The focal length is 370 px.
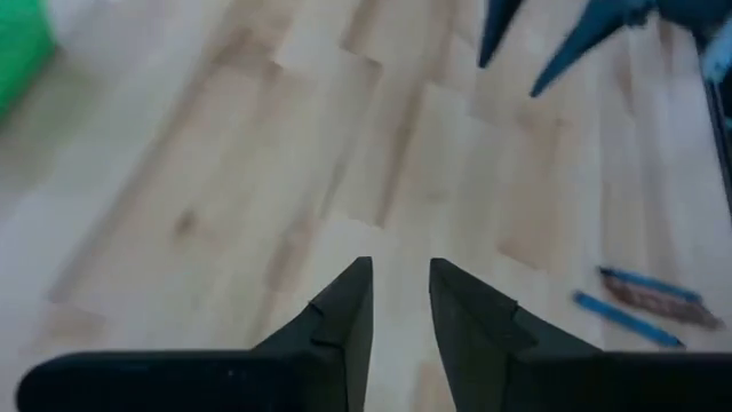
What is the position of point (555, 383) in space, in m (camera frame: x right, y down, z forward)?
(0.024, 0.023, 0.048)

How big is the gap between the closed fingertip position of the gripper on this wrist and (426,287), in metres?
0.156

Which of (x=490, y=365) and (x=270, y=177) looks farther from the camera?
(x=270, y=177)

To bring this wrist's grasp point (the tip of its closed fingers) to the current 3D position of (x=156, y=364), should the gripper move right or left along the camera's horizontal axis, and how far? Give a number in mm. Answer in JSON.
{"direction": "left", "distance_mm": 30}

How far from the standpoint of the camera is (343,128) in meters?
0.297

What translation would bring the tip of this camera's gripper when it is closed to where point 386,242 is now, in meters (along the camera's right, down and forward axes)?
(0.002, 0.004, 0.156)

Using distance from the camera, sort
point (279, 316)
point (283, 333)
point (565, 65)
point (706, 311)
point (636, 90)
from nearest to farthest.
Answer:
point (283, 333), point (279, 316), point (565, 65), point (706, 311), point (636, 90)

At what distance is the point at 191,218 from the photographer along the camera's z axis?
0.243 meters

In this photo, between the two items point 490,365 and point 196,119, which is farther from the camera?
point 196,119

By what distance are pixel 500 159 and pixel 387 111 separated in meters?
0.106

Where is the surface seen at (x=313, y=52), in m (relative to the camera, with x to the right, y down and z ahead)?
(-0.048, -0.137, 0.323)

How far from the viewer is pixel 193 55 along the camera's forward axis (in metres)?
0.295

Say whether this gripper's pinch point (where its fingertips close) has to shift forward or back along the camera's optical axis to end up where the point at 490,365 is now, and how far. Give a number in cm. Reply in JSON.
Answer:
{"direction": "back", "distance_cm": 4.3}

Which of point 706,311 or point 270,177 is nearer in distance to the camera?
point 270,177

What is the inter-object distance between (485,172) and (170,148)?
24.3 cm

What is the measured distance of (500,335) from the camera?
0.208 ft

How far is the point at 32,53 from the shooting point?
0.821ft

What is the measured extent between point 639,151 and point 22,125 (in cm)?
51.0

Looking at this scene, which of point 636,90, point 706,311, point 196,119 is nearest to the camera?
point 196,119

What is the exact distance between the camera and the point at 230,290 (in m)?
0.231

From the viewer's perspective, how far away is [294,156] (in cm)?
27.8

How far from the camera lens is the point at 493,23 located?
279mm

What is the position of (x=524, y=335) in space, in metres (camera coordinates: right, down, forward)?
(0.026, 0.022, 0.063)

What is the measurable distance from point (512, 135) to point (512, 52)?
108 millimetres

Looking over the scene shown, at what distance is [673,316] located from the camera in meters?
0.292

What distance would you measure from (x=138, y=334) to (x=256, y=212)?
99mm

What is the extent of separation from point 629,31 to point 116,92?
543 mm
